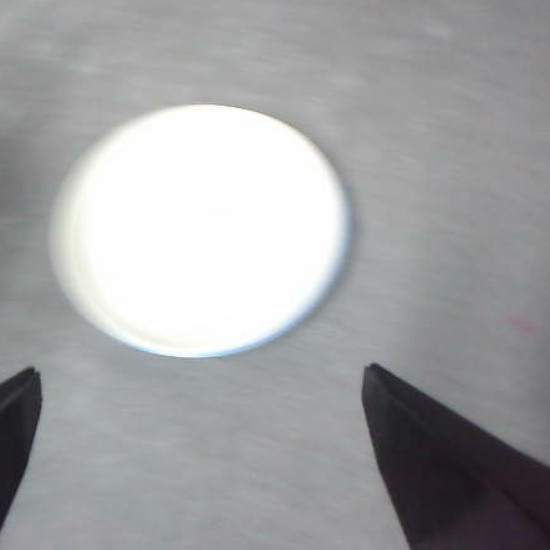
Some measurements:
the white plate at 200,220 forward separation from fingertips along the approach axis:
12 in
